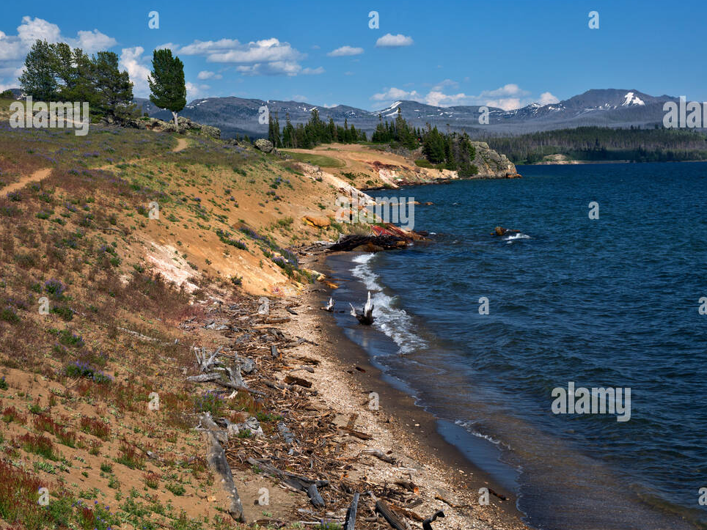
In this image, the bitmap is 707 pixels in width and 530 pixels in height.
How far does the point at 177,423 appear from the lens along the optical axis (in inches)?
658

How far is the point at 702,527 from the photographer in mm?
15018

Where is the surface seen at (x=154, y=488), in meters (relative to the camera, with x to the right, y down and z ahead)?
(-4.38, 4.93, 13.05)

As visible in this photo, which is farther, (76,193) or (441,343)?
(76,193)

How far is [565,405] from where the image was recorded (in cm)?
2287

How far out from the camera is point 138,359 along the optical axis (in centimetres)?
2106

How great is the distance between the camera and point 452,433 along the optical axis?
2068 cm

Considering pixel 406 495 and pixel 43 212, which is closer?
pixel 406 495

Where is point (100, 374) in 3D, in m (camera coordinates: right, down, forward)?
(-7.77, 3.38, 18.16)

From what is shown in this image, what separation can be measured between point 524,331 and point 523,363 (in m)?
4.71

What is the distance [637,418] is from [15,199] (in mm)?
32377

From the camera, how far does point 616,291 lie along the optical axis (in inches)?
1587

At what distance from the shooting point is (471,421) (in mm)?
21717

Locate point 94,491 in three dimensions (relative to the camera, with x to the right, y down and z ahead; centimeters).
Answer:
(-522, 456, 1197)

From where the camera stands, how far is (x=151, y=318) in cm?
2662

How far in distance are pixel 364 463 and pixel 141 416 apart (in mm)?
6556

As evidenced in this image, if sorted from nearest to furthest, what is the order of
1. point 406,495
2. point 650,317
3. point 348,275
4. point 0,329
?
point 406,495, point 0,329, point 650,317, point 348,275

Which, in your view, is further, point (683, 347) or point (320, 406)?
point (683, 347)

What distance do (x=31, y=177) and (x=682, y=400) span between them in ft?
129

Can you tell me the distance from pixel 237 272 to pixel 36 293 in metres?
15.9

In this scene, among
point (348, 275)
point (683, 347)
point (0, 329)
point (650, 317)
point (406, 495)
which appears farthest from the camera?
point (348, 275)

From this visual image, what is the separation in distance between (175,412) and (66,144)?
162ft

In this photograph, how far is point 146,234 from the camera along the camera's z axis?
36341 millimetres
